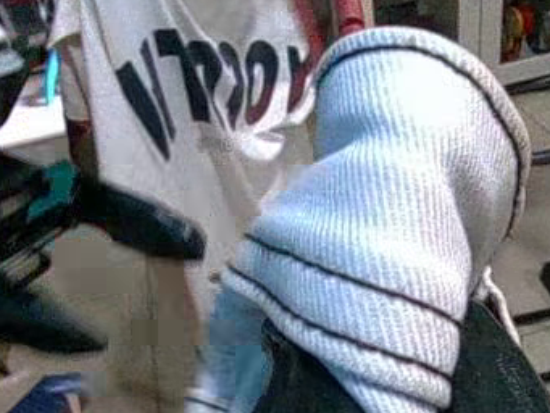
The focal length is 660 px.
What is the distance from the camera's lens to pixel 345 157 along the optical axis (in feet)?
0.252

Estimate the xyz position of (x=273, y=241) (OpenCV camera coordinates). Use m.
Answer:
(0.000, 0.004, 0.079)

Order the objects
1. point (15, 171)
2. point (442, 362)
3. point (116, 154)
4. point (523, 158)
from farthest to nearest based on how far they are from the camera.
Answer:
point (116, 154), point (15, 171), point (523, 158), point (442, 362)

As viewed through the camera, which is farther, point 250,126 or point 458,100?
point 250,126

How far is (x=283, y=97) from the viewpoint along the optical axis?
867mm

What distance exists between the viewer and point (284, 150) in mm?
890

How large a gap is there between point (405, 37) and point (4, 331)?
236 millimetres

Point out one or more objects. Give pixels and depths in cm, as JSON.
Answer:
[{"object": "white ribbed collar", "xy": [386, 204], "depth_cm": 7.1}]

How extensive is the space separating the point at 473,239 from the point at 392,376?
0.083 feet

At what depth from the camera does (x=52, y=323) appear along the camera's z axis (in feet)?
0.882

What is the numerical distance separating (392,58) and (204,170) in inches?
29.02

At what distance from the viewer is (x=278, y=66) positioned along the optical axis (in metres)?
0.861

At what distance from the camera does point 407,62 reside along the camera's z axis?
81mm

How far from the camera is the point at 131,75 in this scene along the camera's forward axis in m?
0.708

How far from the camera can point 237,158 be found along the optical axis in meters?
0.833

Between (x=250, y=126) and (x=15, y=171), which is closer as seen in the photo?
(x=15, y=171)

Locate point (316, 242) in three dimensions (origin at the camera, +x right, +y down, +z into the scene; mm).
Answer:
(5, 4, 72)

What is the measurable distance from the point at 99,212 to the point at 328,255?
0.892ft
